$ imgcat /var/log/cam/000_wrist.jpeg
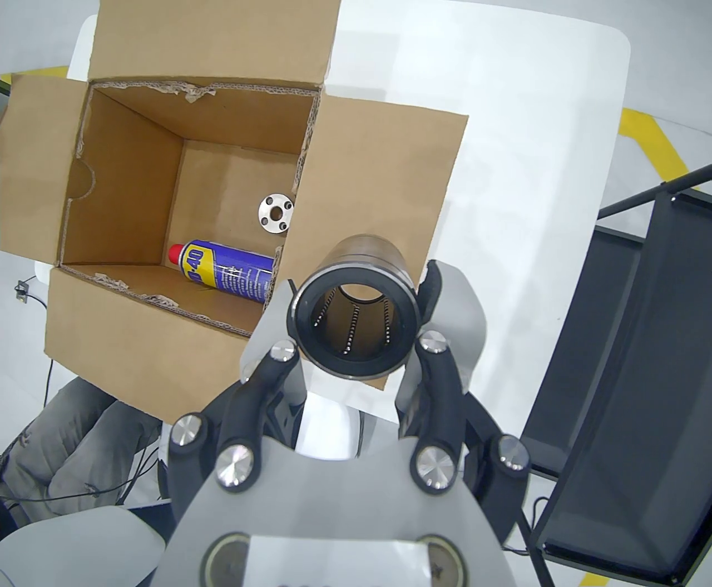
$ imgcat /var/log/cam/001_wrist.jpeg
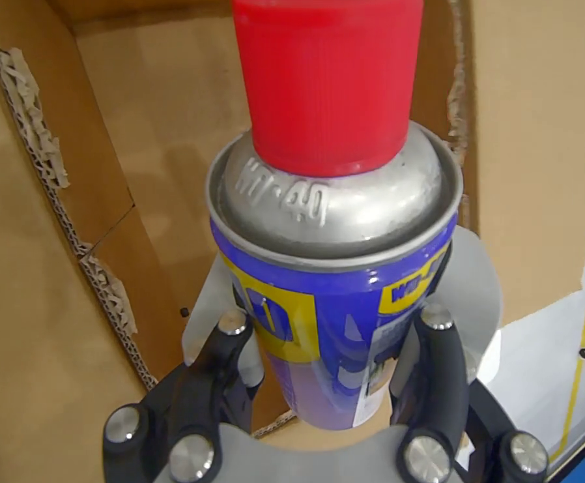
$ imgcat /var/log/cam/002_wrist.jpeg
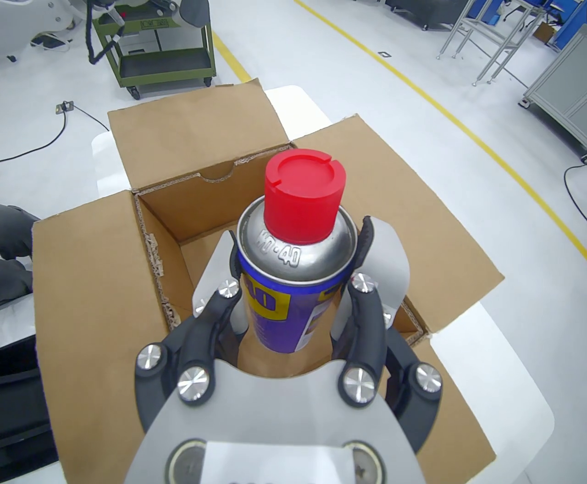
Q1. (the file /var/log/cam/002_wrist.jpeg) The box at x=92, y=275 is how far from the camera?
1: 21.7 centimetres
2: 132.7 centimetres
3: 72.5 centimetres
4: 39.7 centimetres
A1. 1

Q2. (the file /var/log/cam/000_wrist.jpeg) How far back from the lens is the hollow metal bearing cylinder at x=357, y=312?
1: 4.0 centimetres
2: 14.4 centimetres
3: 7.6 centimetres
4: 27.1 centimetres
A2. 2

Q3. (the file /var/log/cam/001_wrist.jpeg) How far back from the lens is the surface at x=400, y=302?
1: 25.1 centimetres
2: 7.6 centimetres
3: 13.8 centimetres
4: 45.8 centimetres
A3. 2

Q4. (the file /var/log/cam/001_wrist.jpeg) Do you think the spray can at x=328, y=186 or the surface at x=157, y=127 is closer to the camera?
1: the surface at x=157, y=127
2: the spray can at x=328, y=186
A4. 2

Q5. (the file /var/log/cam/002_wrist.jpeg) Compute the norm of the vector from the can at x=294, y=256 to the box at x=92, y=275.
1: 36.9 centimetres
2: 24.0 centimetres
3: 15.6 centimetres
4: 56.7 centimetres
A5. 2

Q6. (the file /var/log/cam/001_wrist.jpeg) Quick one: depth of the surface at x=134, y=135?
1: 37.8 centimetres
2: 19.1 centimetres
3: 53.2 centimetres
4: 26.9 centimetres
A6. 4

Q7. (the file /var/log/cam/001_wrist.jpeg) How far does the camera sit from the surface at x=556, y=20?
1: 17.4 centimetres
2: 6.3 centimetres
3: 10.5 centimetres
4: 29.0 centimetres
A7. 1

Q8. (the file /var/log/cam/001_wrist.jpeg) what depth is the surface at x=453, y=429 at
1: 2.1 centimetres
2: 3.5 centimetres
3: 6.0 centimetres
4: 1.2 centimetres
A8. 3

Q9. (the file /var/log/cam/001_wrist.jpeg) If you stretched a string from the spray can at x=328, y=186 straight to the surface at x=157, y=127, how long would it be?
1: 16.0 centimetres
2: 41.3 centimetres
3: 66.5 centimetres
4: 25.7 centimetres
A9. 4

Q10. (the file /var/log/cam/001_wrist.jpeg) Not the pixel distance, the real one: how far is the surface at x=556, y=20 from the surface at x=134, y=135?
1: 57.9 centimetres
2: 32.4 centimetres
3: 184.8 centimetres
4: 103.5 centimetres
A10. 2

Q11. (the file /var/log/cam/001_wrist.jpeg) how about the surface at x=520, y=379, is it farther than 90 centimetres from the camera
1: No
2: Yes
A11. 2

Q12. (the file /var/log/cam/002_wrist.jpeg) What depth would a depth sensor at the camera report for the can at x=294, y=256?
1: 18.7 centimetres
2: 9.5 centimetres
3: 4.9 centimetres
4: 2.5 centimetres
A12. 2

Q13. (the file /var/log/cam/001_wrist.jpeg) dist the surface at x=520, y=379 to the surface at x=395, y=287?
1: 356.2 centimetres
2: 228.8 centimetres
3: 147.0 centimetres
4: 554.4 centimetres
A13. 2

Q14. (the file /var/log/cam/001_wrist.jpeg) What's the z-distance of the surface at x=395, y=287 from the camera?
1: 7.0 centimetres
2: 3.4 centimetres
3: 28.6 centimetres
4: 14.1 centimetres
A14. 1

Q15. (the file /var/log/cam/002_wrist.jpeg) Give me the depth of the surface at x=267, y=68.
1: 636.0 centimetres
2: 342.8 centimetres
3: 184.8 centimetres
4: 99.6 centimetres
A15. 3

